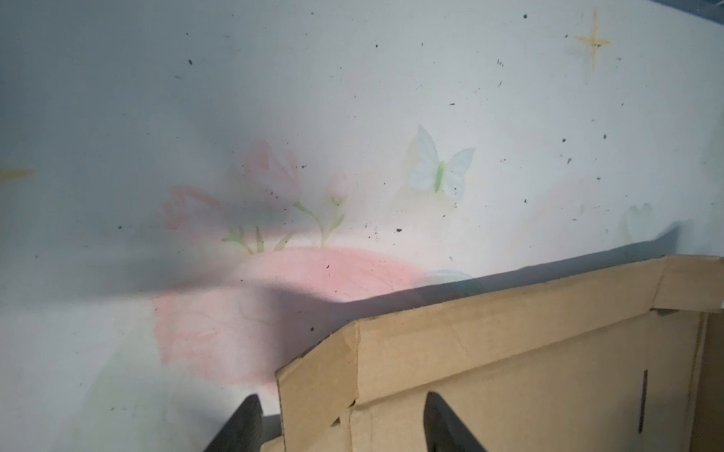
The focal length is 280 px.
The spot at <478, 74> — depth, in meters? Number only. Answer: 0.176
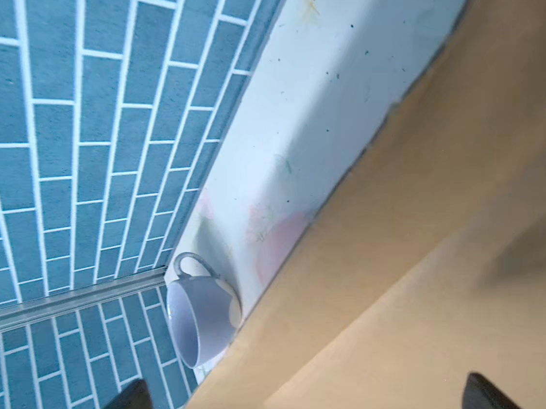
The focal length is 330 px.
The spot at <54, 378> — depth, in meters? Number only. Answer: 0.670
